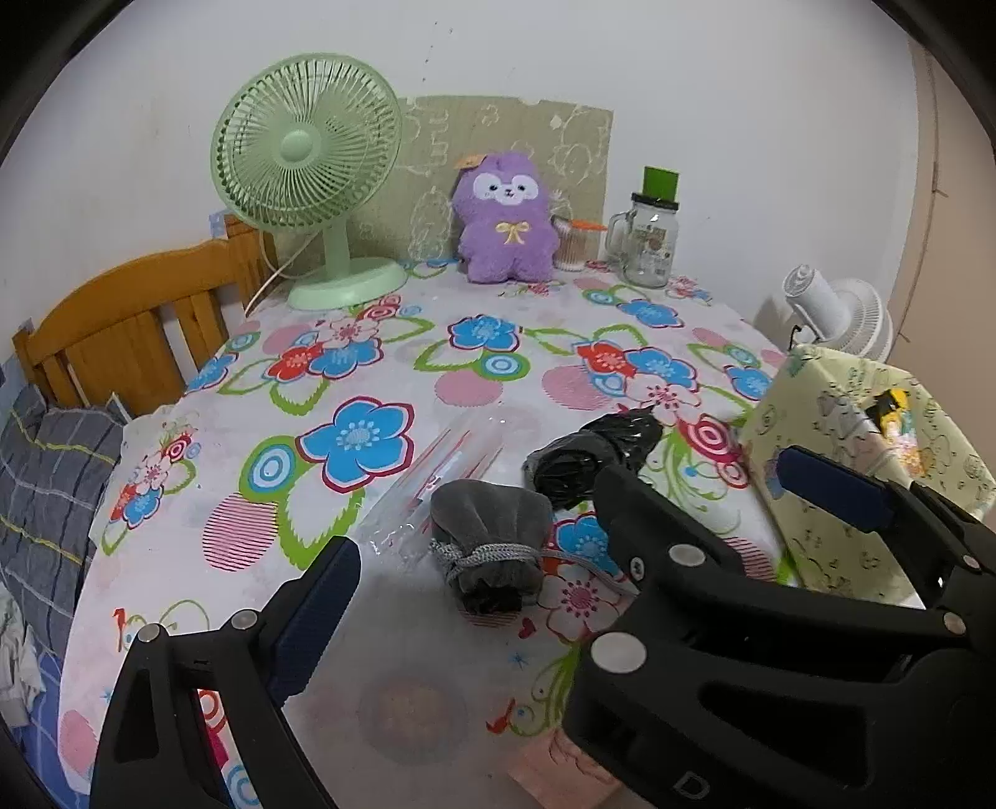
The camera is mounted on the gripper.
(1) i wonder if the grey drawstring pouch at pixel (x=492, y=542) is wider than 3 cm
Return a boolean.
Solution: True
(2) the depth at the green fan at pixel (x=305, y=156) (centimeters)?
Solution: 26.9 cm.
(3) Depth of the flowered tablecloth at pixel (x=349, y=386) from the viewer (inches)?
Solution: 11.9 in.
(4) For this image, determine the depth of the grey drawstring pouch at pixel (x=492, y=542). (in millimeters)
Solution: 156 mm.
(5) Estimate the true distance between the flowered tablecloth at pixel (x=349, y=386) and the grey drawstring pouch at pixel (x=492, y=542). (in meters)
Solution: 0.209 m.
